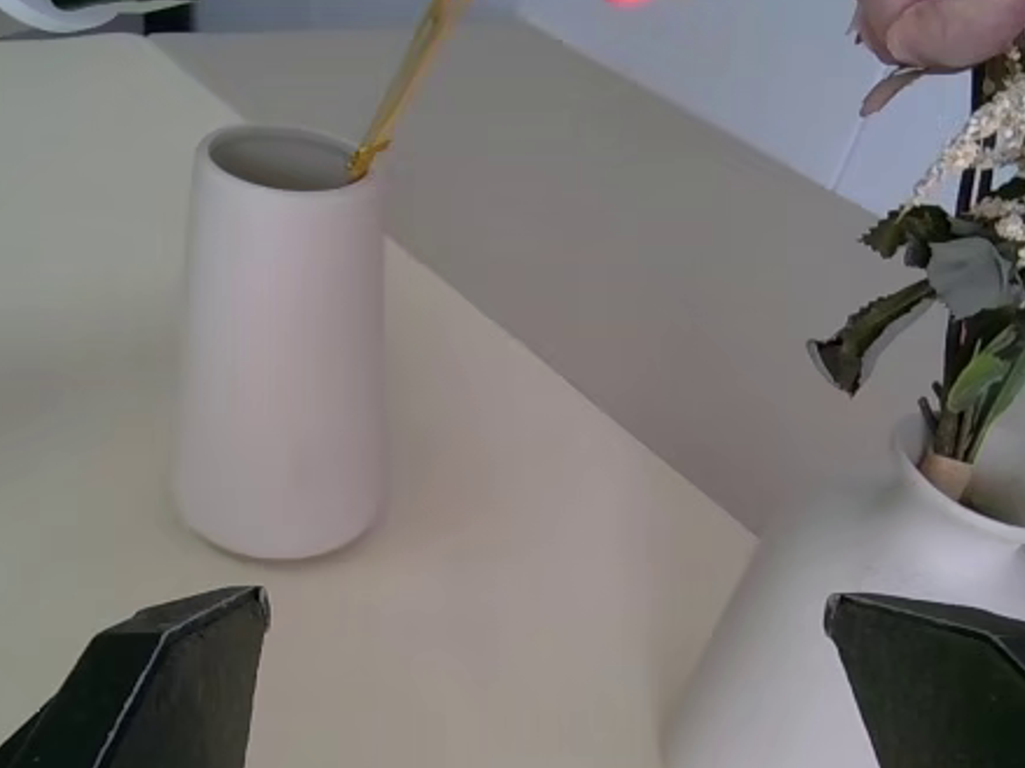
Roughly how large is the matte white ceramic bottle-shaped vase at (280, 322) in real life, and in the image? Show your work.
True size: about 14.7 cm
Opposite edges: (280, 129), (280, 559)
Size in the image = 559 - 129 = 430 px
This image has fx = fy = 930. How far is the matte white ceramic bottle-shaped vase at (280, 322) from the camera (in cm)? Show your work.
Depth = focal length * true size / size in the image = 930 * 14.7 / 430 = 31.8 cm
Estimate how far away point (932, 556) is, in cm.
22.5
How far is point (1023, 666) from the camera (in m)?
0.073
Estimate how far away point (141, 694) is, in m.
0.069
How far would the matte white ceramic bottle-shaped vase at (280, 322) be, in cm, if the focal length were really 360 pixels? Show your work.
Depth = focal length * true size / size in the image = 360 * 14.7 / 430 = 12.3 cm
